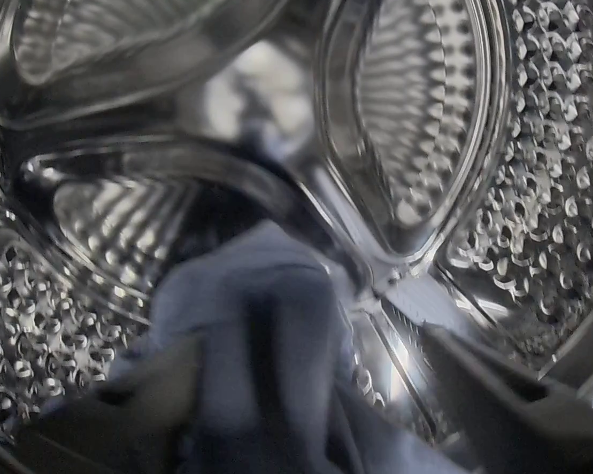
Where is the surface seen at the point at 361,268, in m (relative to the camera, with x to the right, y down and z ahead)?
(0.069, 0.035, 0.298)

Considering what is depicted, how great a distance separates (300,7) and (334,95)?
6.7cm

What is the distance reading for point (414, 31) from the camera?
19.2 cm

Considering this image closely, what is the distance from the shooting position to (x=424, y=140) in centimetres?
25.8

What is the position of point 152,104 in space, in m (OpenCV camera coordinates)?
(-0.106, -0.091, 0.172)

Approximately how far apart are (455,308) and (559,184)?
15.0 centimetres

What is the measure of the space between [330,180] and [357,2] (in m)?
0.142

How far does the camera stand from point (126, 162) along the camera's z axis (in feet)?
0.647

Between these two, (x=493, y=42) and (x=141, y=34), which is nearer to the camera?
(x=141, y=34)

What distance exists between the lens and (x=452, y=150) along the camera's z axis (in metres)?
0.273

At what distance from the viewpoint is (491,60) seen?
0.677ft

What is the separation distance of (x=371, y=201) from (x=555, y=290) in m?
0.184

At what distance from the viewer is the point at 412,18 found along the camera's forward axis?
18.5 centimetres

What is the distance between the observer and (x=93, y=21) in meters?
0.138

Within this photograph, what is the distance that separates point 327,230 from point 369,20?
18.2cm

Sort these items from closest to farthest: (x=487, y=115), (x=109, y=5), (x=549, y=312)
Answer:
(x=109, y=5) → (x=549, y=312) → (x=487, y=115)

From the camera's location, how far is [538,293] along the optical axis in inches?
7.50

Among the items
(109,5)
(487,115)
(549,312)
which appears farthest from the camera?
(487,115)

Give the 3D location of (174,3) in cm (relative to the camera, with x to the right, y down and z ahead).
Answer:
(-8.8, -15.4, 13.8)

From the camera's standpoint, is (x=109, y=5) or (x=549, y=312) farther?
(x=549, y=312)

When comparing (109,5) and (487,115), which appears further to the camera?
(487,115)

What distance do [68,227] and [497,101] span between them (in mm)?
435

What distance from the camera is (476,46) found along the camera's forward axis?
0.687 feet
